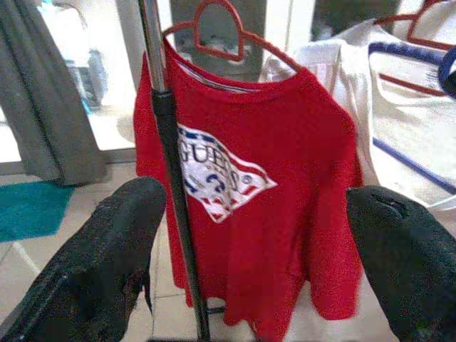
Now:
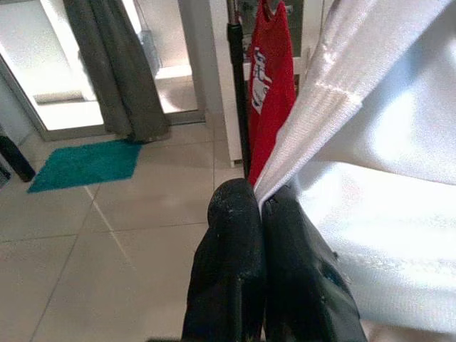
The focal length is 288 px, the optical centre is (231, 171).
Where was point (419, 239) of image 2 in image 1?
out of view
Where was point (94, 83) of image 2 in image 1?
[9, 117]
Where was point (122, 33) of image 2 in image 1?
[42, 59]
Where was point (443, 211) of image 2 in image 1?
out of view
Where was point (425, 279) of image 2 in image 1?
out of view
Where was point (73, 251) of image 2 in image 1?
out of view
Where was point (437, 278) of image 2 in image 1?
out of view
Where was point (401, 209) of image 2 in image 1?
out of view
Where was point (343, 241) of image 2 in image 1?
out of view
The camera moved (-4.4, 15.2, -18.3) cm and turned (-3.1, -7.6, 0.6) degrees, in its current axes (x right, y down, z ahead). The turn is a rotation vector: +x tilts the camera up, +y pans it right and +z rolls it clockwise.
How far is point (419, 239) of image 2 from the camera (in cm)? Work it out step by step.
In image 1: out of view, so can't triangulate
Depth by eye: about 9.1 cm
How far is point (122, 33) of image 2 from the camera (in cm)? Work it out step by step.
In image 1: (42, 59)
Lens distortion: small
Corrected for the turn = (42, 59) rotated by (3.1, 7.6, -0.6) degrees = (88, 51)
Parallax in x = 88 - 122 = -34 px
Pixels from centre = 88 - 231 = -143 px
Depth = (focal length * move right - pixels from centre * move ahead) / parallax = (288 * (-4.4) - (-143) * (-18.3)) / (-34) = (-1267.2 - 2616.9) / (-34) = -3884.1 / (-34) = 114.2 cm
